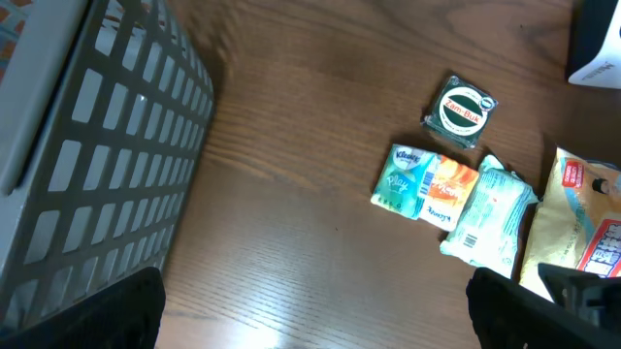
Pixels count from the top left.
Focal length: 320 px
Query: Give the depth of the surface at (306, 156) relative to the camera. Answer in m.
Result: 0.384 m
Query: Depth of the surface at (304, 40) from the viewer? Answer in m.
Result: 0.390 m
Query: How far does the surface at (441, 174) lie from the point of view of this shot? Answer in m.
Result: 0.350 m
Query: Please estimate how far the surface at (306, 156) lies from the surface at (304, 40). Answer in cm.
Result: 14.5 cm
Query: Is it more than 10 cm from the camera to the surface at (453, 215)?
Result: Yes
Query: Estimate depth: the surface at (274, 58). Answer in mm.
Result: 389 mm
